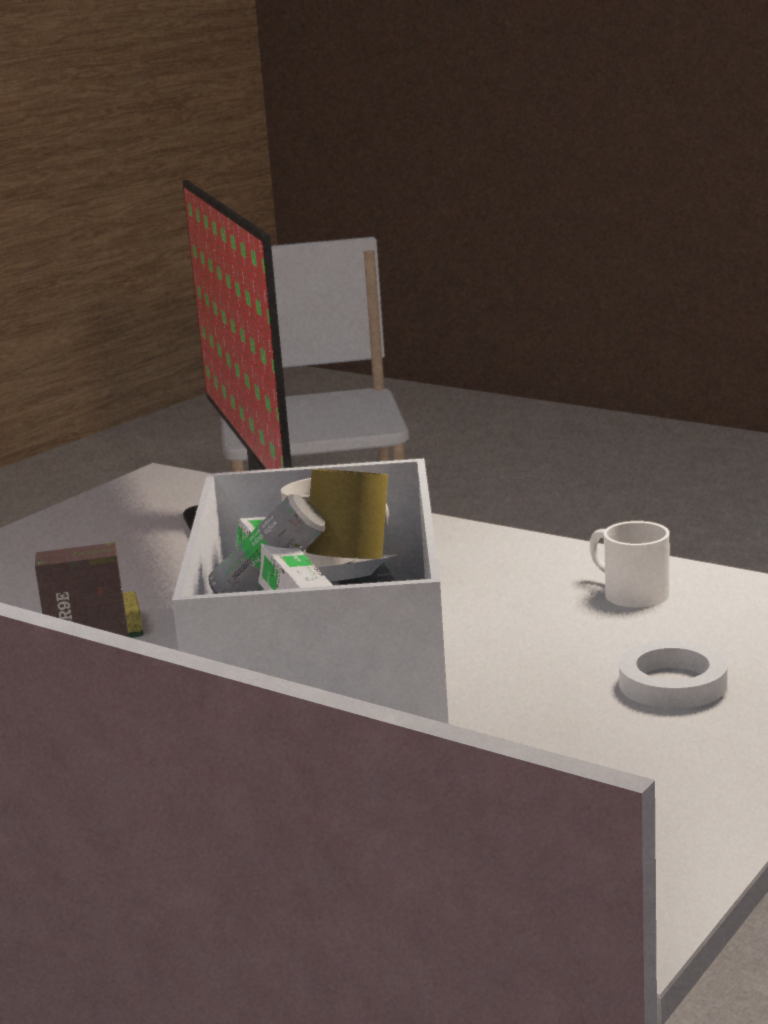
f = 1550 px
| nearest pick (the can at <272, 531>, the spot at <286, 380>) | The can at <272, 531>. |
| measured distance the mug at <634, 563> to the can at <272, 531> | 0.45 m. |
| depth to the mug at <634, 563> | 1.80 m. |
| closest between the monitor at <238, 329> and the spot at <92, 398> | The monitor at <238, 329>. |
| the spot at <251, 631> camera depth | 1.51 m. |
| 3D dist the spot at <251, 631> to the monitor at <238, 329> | 0.61 m. |
